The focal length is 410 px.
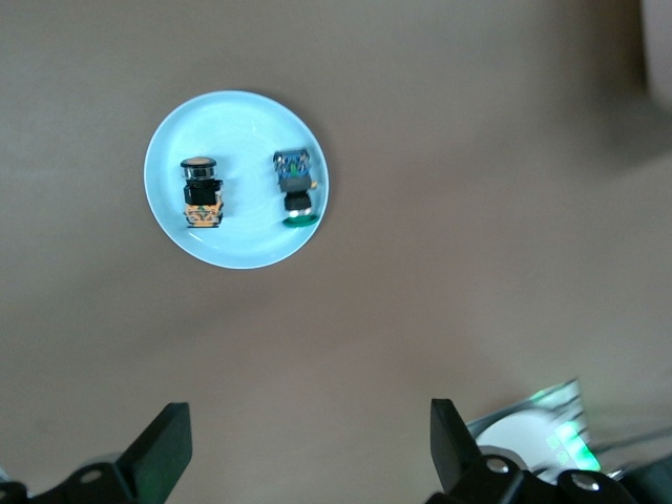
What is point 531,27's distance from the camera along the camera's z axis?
407mm

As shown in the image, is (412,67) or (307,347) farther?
(307,347)

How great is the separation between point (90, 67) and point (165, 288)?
235mm

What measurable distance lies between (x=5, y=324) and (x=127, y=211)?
0.673 ft

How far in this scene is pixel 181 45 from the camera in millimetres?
377

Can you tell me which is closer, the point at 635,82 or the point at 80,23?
the point at 80,23

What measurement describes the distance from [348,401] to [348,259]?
21.8cm

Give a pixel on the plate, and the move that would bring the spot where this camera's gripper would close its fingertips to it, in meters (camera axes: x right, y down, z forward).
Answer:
(236, 126), offset (-0.093, -0.193, 0.245)

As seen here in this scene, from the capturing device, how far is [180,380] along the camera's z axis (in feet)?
1.716

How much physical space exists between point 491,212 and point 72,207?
464 mm

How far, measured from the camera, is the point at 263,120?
40.9cm

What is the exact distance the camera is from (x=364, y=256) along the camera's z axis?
0.486 meters

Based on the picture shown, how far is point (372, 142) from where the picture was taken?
0.434 metres

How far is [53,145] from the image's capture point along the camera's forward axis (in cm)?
39.7

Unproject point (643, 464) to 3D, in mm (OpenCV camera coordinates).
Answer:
(531, 364, 707)

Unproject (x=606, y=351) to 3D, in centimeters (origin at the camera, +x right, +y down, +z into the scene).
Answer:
(39.2, 13.9, 59.2)

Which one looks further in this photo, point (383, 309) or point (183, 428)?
point (383, 309)

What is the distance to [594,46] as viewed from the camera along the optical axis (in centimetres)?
42.2
